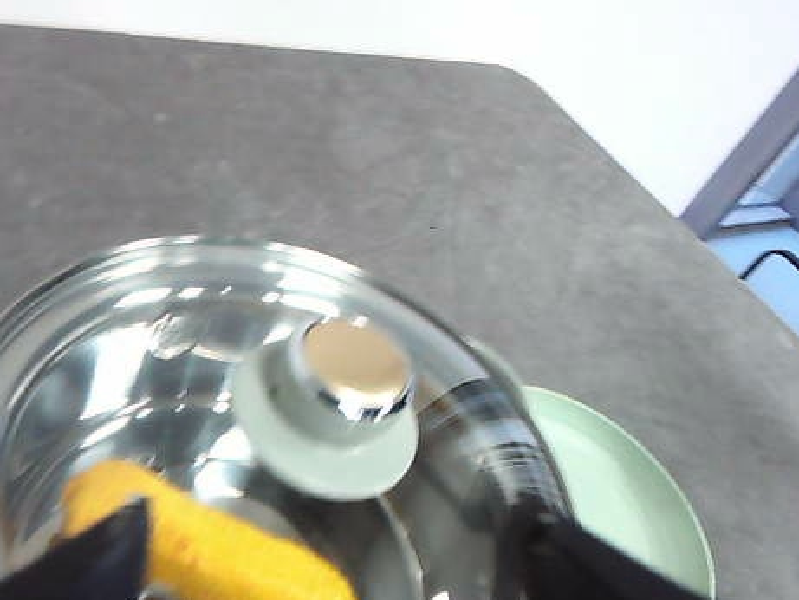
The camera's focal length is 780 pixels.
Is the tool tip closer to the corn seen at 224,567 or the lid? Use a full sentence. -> Of the corn seen at 224,567 and the lid, the one closer to the gripper's fingertips is the lid.
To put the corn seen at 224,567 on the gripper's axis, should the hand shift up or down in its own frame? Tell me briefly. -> Move the gripper down.
